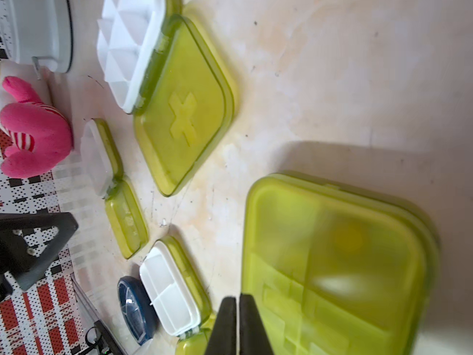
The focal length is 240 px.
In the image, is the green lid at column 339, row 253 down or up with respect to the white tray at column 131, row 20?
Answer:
down
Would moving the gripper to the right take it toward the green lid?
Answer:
yes
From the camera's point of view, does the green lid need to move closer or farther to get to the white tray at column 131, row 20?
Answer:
farther
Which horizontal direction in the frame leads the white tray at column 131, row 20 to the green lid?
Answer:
right
